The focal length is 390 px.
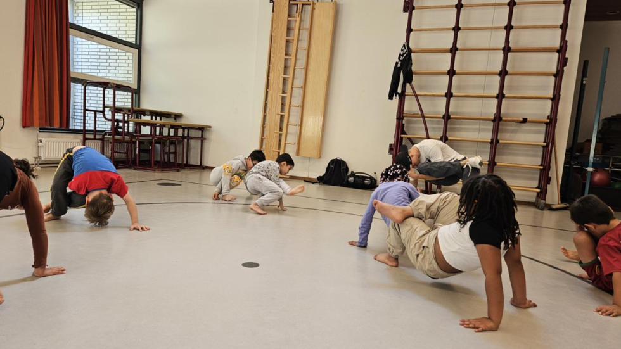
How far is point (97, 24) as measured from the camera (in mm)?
7000

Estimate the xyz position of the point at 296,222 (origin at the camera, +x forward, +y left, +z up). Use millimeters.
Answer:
(3145, 111, -392)

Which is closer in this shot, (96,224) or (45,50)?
(96,224)

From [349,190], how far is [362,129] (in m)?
1.13

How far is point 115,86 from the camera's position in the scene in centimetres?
583

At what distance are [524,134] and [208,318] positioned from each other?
17.5ft

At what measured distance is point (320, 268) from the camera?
203cm

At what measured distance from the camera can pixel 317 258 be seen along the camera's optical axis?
86.7 inches

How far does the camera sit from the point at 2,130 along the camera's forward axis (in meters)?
5.13

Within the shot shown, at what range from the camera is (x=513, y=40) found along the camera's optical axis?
17.5 ft

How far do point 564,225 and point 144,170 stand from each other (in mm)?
5644

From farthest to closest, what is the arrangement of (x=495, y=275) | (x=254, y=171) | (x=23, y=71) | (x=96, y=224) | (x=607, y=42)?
(x=607, y=42), (x=23, y=71), (x=254, y=171), (x=96, y=224), (x=495, y=275)

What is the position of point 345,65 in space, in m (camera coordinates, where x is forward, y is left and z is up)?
(6.21, -0.56, 1.75)

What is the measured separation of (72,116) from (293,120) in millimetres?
3772

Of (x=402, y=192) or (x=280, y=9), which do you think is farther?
(x=280, y=9)

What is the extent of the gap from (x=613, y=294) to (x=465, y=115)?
3953mm

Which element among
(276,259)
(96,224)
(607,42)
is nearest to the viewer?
(276,259)

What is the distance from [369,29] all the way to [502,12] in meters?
1.88

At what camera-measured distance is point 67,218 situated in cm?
277

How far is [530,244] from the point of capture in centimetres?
298

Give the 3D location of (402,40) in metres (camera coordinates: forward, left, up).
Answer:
(5.90, -1.41, 2.04)

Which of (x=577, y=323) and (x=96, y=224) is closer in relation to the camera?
(x=577, y=323)

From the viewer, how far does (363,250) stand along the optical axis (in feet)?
8.12
